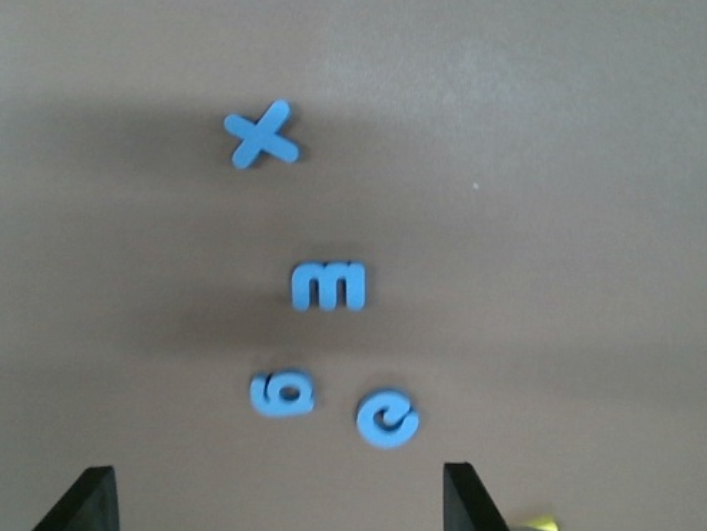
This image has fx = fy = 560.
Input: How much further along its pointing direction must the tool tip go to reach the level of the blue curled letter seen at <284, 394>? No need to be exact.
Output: 14 cm
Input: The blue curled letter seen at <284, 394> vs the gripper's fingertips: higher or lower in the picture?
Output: higher
